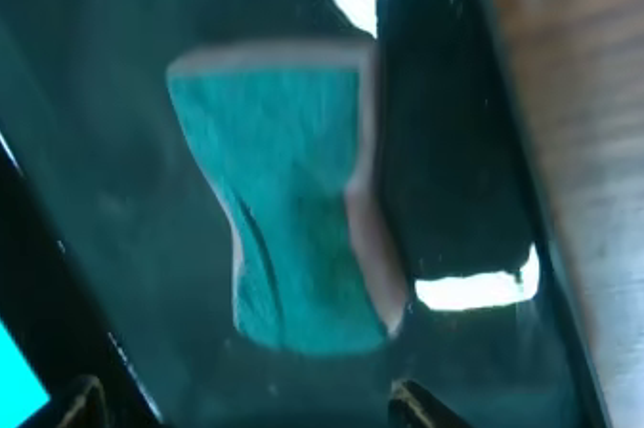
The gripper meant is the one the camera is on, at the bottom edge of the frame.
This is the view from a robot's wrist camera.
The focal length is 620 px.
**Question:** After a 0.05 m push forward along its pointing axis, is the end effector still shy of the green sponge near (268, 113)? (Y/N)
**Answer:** Y.

